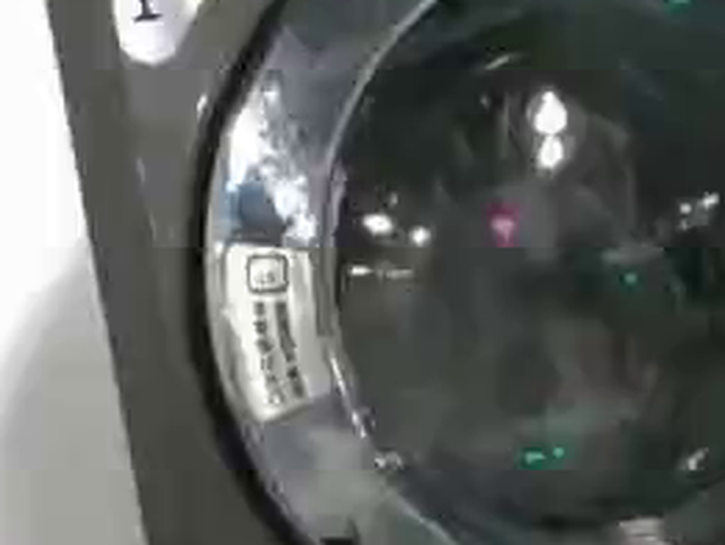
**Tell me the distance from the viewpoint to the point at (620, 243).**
Roughly 65.5 cm from the viewpoint.

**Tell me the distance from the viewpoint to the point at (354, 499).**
Roughly 56.7 cm from the viewpoint.

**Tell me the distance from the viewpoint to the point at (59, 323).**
Roughly 146.8 cm from the viewpoint.

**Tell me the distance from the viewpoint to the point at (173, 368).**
Roughly 59.3 cm from the viewpoint.

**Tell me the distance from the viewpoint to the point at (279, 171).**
Roughly 59.0 cm from the viewpoint.

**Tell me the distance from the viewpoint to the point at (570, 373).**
Roughly 64.8 cm from the viewpoint.

